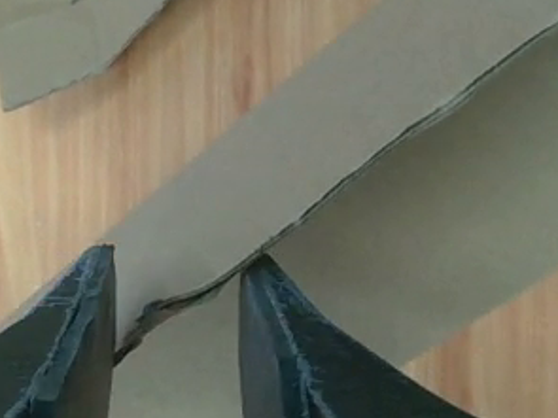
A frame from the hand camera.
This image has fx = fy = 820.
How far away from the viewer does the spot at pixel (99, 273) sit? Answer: 0.128 m
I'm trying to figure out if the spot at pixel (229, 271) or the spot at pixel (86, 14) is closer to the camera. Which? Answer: the spot at pixel (229, 271)
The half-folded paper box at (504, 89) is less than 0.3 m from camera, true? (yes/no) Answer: yes
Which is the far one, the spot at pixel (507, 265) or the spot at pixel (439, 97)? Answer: the spot at pixel (507, 265)
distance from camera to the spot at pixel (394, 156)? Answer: 0.144 m
